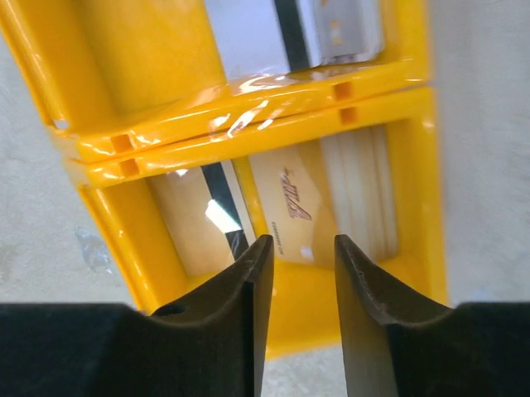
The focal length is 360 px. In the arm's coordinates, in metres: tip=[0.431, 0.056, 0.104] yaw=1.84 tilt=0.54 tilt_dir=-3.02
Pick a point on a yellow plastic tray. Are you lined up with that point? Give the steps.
Yellow plastic tray: at (118, 59)
Where the gripper would land: (295, 190)
Error right in the image ≈ -0.094 m
Error up in the image ≈ 0.073 m
Image right, in the arm's axes = (cos(yaw), sin(yaw)) = (cos(1.84), sin(1.84)) = (-0.266, 0.964)
Image up, in the arm's axes = (-sin(yaw), cos(yaw)) = (-0.964, -0.266)
Move = error right × image right + error up × image up = -0.094 × (-0.266, 0.964) + 0.073 × (-0.964, -0.266) = (-0.045, -0.110) m
New position = tip + move = (0.431, 0.056) + (-0.045, -0.110) = (0.386, -0.054) m
Distance to move = √((-0.045)² + (-0.110)²) = 0.119 m
Lined up (within 0.02 m)? 0.119 ≥ 0.02, so no
